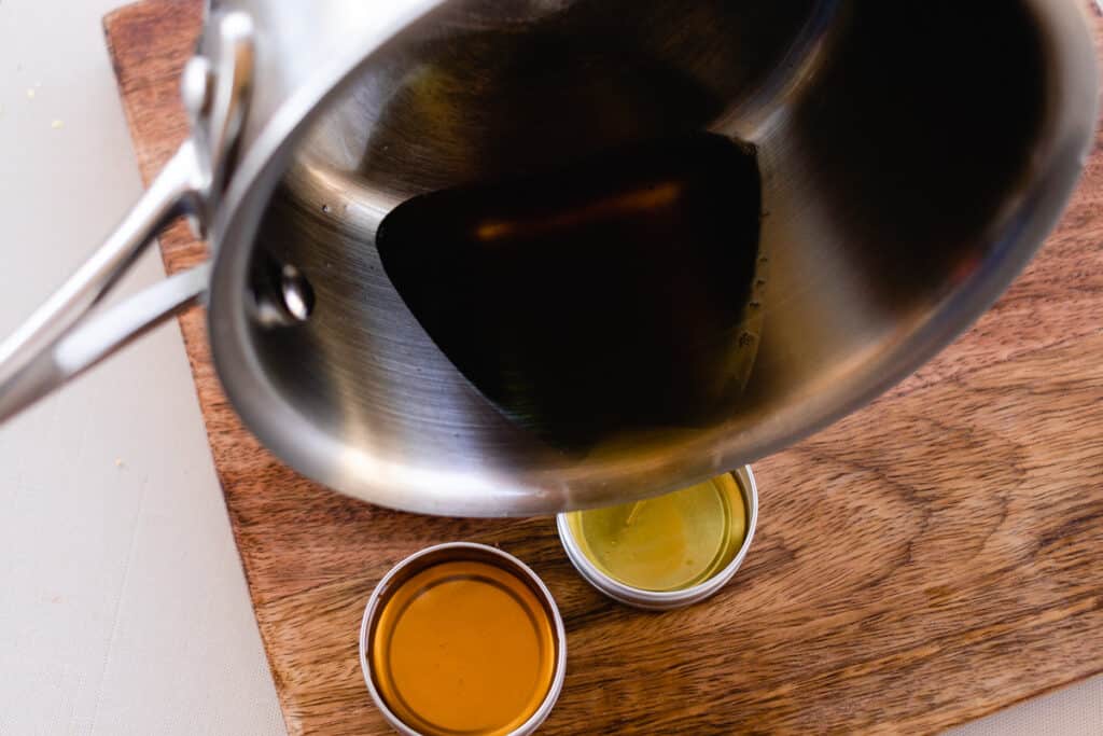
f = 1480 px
From this photo, how wide is the small metal tin seen at (664, 596)? I need it in millimetres. Answer: 44 mm.
Guess how far the round tin with yellow liquid seen at (667, 543) is from the lens. I need it in millimetres. Answer: 399 mm.
How much does the round tin with yellow liquid seen at (667, 543) measure along its longest side? I need it in millimetres. Answer: 50 mm.
The small metal tin seen at (664, 596) — depth? I need it in millimetres. Answer: 381 mm.
